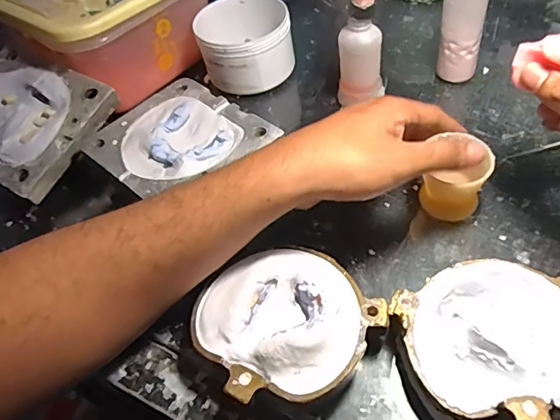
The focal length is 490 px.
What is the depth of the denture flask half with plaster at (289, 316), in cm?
30.4
